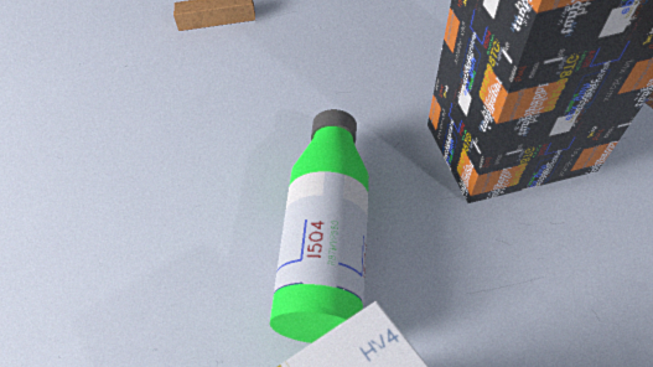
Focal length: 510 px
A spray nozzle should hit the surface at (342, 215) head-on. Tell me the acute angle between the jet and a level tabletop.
Approx. 63 deg
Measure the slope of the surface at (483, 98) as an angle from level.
Approx. 90 deg
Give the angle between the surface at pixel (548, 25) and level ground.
Approx. 90 deg
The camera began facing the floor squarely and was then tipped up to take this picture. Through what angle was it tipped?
Approx. 36 deg
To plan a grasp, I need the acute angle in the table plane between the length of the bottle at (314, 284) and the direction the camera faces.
Approx. 7 deg
